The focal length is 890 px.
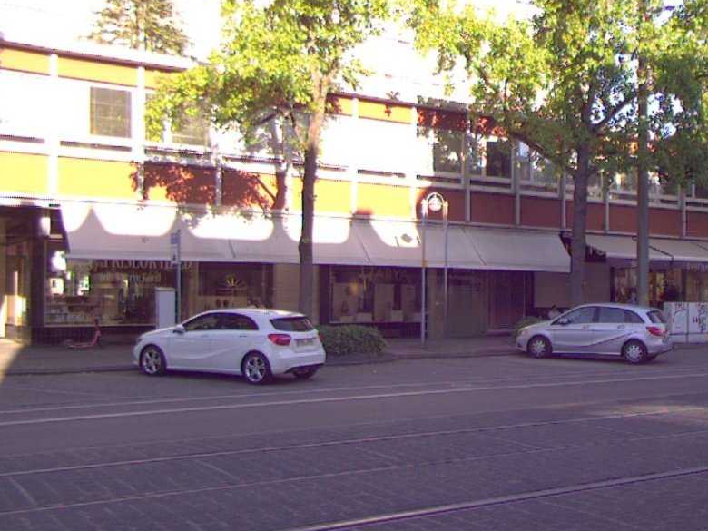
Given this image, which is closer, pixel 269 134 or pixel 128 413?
pixel 128 413

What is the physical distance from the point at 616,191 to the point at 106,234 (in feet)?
69.8

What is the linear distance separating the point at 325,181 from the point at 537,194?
883 cm

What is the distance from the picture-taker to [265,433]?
9.36m

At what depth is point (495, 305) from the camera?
3677 centimetres

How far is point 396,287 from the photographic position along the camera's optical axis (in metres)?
36.5

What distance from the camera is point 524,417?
33.4 feet

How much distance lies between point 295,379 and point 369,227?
40.2 feet

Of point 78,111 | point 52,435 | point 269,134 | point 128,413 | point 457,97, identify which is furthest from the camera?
point 457,97

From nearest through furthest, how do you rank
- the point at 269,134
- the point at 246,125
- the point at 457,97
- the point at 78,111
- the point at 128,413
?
1. the point at 128,413
2. the point at 246,125
3. the point at 78,111
4. the point at 269,134
5. the point at 457,97

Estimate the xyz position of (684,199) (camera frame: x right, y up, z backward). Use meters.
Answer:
(15.98, 3.10, -41.58)

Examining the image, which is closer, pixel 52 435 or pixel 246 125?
pixel 52 435

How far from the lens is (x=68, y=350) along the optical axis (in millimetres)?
23191

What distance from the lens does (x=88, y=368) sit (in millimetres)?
19642

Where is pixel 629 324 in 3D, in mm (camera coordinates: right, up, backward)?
(7400, -1518, -23195)

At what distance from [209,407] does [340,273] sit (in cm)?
2246

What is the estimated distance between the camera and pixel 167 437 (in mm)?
9271

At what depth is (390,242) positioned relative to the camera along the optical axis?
2937 centimetres

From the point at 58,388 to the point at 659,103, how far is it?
1877 centimetres

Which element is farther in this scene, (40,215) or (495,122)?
(495,122)

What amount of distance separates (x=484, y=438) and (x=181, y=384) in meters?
9.53

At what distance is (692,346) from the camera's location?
27127 mm

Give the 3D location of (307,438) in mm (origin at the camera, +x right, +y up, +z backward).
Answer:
(-443, -1656, -8975)
